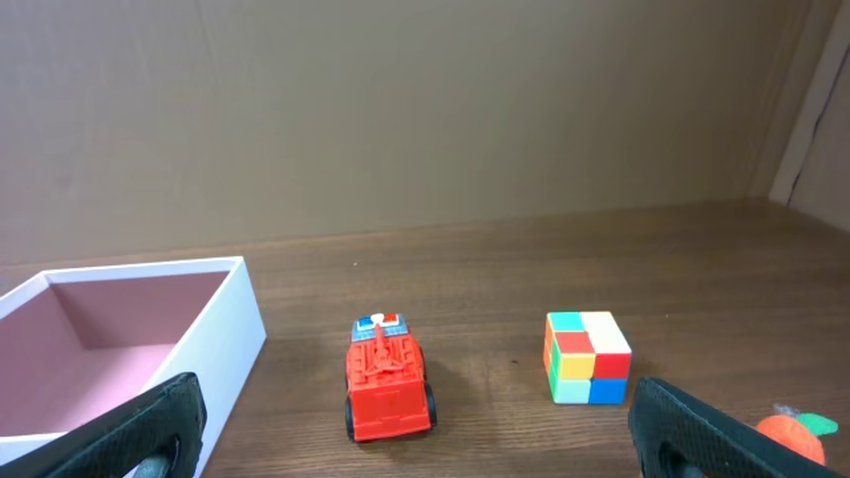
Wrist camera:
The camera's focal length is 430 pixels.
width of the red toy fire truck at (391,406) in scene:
5.1 centimeters
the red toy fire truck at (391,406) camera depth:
27.3 centimeters
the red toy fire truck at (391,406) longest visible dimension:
8.3 centimeters
